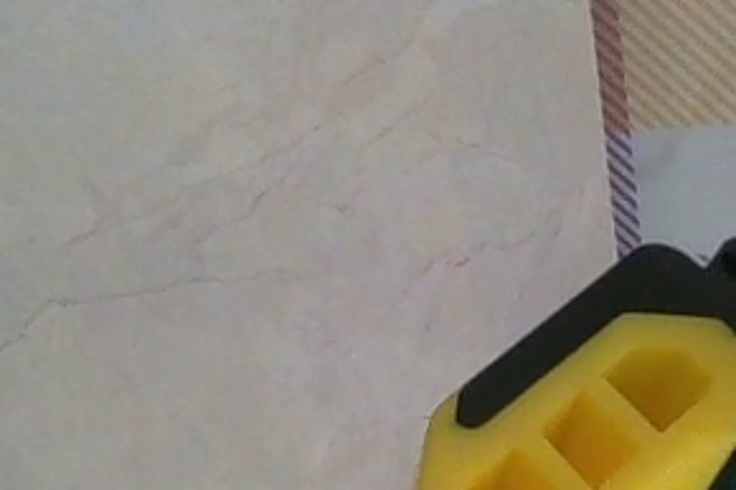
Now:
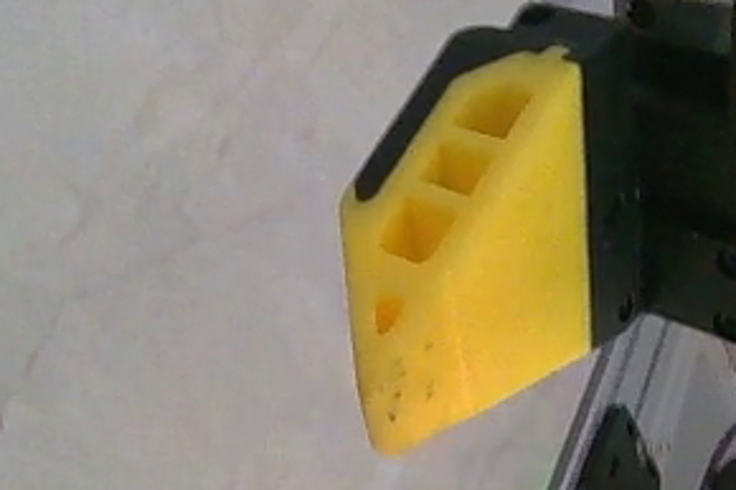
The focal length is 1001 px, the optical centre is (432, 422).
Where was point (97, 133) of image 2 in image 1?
[139, 146]
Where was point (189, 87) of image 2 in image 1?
[245, 129]
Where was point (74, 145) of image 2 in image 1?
[112, 152]
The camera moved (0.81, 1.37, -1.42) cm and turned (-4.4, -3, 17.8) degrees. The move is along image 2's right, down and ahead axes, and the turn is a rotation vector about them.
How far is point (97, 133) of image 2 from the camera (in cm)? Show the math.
Match in image 1: (139, 146)
Lens distortion: small
Without the rotation = (139, 146) rotated by (4.4, 3, -17.8) degrees = (107, 164)
Parallax in y = 164 − 133 = 31 px
Pixels from centre = 164 − 422 = -258 px
Depth = (focal length × move down − pixels from centre × move ahead) / parallax = (1001 × 1.37 − (-258) × (-1.42)) / 31 = (1371.37 − 366.36) / 31 = 1005.01 / 31 = 32.4 cm
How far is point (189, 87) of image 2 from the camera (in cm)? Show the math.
Match in image 1: (245, 129)
Lens distortion: small
Without the rotation = (245, 129) rotated by (4.4, 3, -17.8) degrees = (201, 113)
Parallax in y = 113 − 87 = 26 px
Pixels from centre = 113 − 422 = -309 px
Depth = (focal length × move down − pixels from centre × move ahead) / parallax = (1001 × 1.37 − (-309) × (-1.42)) / 26 = (1371.37 − 438.78) / 26 = 932.59 / 26 = 35.9 cm
